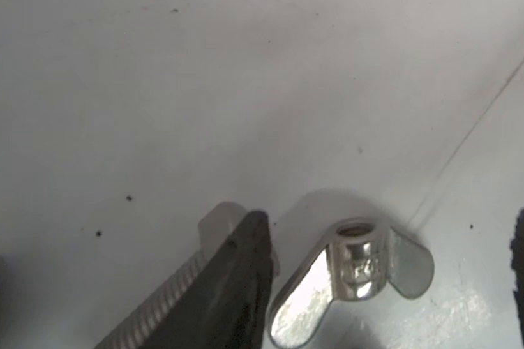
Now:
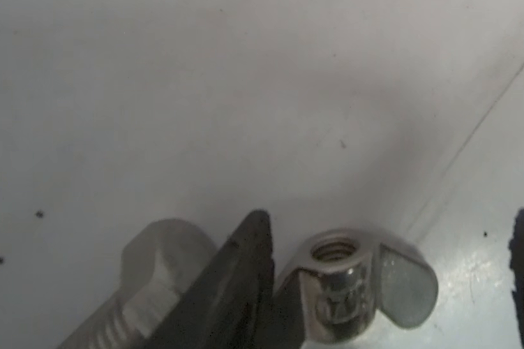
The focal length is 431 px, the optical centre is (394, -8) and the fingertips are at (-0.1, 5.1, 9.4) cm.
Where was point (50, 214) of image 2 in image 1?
[137, 198]
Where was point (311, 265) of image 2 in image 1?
[337, 239]
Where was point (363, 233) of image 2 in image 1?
[376, 219]
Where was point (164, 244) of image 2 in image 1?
[232, 216]
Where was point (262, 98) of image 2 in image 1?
[298, 111]
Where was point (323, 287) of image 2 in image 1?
[350, 254]
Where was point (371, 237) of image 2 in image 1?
[383, 222]
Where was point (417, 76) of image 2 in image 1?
[418, 96]
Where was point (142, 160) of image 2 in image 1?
[207, 157]
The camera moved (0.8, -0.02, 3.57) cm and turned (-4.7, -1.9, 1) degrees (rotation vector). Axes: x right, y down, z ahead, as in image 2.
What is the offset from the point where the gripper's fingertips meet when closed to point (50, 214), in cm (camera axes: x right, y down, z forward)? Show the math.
In image 1: (137, 198)
Lens distortion: small
With the camera's turn undone = (137, 198) rotated by (4.7, 1.9, -1) degrees = (168, 157)
Disparity in x = 168 - 50 = 118 px
Pixels from centre = 168 - 394 = -226 px
Depth = (focal length × move right - pixels from centre × move ahead) / disparity = (431 × 0.8 - (-226) × 3.57) / 118 = (344.8 - (-806.82)) / 118 = 1151.62 / 118 = 9.8 cm
Right of the camera ≈ -7.8 cm
Down from the camera ≈ 4.7 cm
From the fingertips = (right, down, depth) - fingertips = (-7.8, 4.7, 9.8) - (-0.1, 5.1, 9.4) = (-7.7, -0.4, 0.4) cm
If I closed now, would that point be between the fingertips? no
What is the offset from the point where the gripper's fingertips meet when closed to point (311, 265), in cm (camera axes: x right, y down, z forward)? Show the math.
In image 1: (337, 239)
Lens distortion: small
With the camera's turn undone = (337, 239) rotated by (4.7, 1.9, -1) degrees = (357, 194)
Disparity in y = 194 - 265 = -71 px
Pixels from centre = 194 - (-8) = 202 px
Depth = (focal length × move down - pixels from centre × move ahead) / disparity = (431 × (-0.02) - 202 × 3.57) / (-71) = (-8.62 - 721.14) / (-71) = -729.76 / (-71) = 10.3 cm
Right of the camera ≈ -2.0 cm
Down from the camera ≈ 6.1 cm
From the fingertips = (right, down, depth) - fingertips = (-2.0, 6.1, 10.3) - (-0.1, 5.1, 9.4) = (-1.9, 1.0, 0.9) cm
If I closed now, would that point be between the fingertips? maybe
